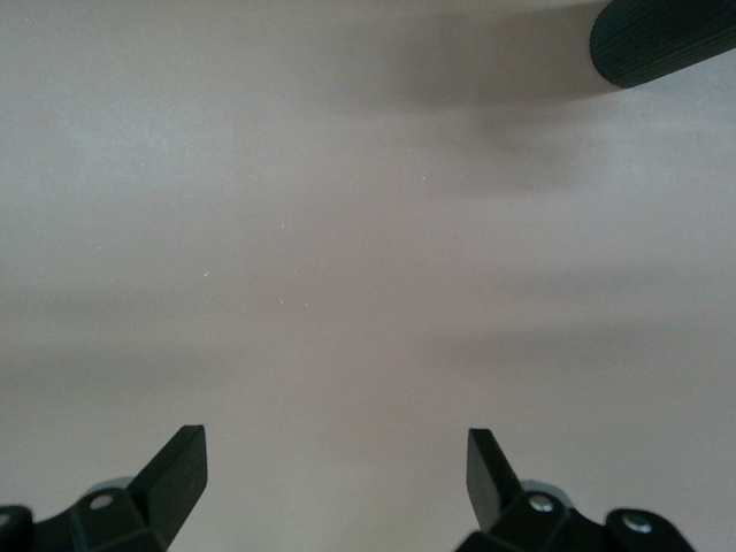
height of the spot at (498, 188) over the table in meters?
roughly 0.000 meters
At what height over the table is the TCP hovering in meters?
roughly 0.378 meters
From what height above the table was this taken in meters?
roughly 0.528 meters
